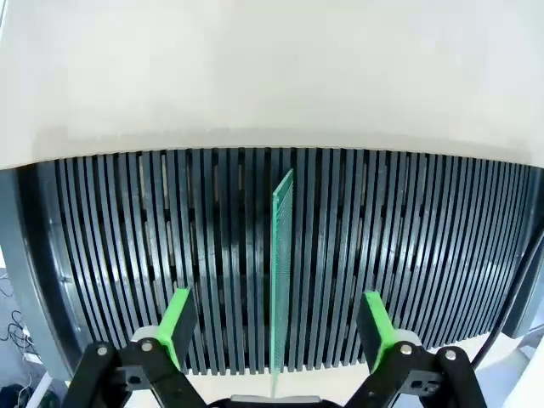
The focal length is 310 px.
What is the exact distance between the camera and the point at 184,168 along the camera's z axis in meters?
0.18

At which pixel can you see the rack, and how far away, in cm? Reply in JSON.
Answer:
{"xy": [128, 254], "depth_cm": 19.2}

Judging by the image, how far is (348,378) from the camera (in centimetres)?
26.7

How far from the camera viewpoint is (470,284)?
22.8cm

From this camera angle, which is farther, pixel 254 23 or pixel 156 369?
pixel 254 23

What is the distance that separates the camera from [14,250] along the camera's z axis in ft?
0.52

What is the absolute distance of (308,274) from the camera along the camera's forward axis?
0.21 metres

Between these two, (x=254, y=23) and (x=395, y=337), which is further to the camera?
(x=254, y=23)

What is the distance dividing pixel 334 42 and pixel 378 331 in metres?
0.18

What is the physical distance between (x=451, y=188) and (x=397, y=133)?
2.32 inches

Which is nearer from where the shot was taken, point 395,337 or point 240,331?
point 395,337

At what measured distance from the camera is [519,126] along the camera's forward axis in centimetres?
21.2

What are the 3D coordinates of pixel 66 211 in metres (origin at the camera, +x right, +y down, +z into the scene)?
(-0.140, -0.001, 0.176)

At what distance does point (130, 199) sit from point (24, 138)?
114 millimetres

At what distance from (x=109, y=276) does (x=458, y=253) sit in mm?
273

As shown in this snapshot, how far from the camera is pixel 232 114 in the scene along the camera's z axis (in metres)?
0.19

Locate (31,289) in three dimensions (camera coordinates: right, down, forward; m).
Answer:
(-0.173, 0.055, 0.166)

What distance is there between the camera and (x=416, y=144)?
209 mm
